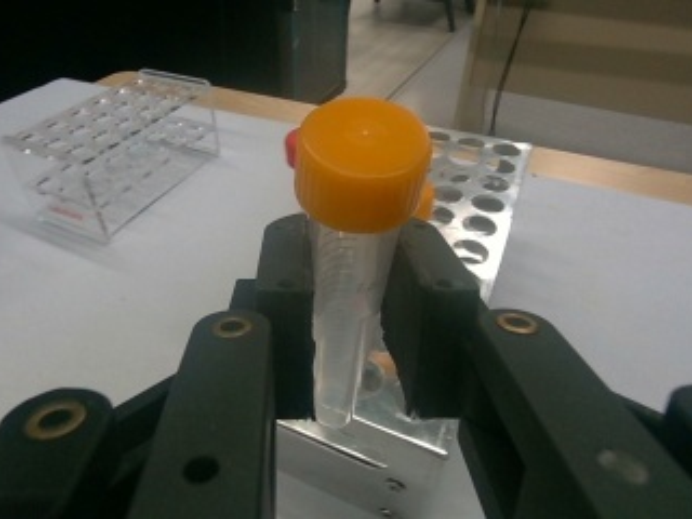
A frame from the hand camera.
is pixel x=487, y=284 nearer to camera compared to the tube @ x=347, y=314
No.
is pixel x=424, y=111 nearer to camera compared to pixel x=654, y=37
No.
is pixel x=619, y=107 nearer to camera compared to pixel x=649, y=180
No.
